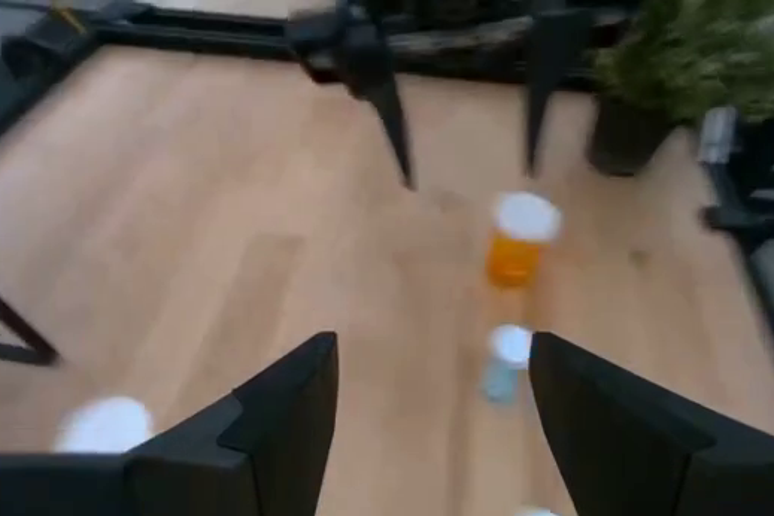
(1) From the jaws, how far left or right is the white cap at (527, 215)? I need it in centimeters. Return JSON. Positive means right.
Solution: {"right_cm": 9.1}
(2) Would the white cap at (527, 215) remain out ahead of the end effector after it moves 50 centimetres forward? Return JSON.
Solution: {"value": false}
